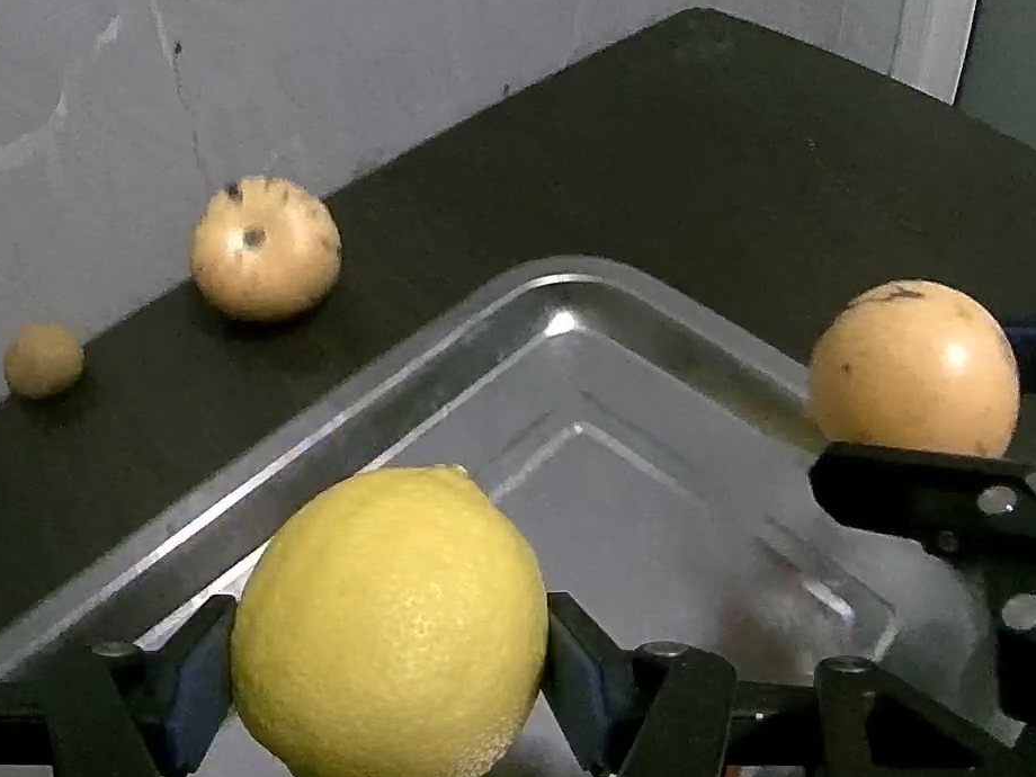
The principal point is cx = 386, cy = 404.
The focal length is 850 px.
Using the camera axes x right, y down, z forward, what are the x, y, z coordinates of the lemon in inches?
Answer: (-0.1, 1.1, 4.2)
